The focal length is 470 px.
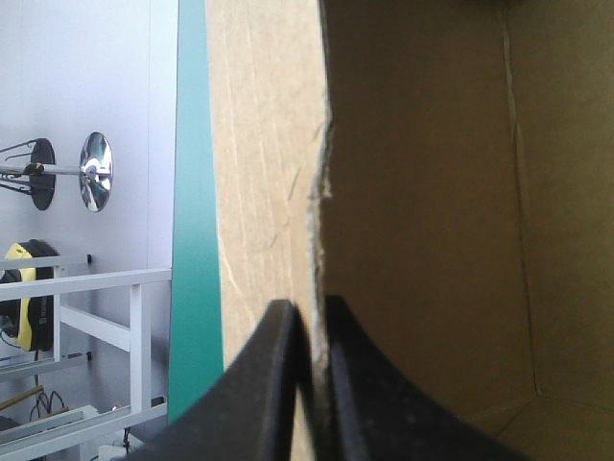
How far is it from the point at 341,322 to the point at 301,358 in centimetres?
1.3

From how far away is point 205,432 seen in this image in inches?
2.55

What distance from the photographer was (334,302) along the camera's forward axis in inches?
4.40

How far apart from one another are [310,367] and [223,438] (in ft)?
0.13

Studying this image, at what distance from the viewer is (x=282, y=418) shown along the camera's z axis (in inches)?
3.02

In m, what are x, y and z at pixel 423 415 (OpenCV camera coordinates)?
(0.017, 0.030, 0.068)

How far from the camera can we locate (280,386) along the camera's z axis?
7.9cm

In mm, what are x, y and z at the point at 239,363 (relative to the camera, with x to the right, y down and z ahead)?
(-11, 28, 85)

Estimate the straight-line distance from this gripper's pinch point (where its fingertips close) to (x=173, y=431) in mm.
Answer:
58

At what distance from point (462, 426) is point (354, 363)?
23 mm

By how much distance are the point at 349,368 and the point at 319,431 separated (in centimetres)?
1.9

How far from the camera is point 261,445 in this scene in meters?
0.06

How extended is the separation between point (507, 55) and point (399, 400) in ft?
0.77

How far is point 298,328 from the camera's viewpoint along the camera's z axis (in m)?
0.10

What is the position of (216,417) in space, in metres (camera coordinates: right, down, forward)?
(-0.012, 0.030, 0.069)

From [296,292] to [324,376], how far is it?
0.78 inches

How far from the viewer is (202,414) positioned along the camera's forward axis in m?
0.07

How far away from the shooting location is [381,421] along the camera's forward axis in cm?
6.7

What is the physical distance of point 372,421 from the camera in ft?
0.22
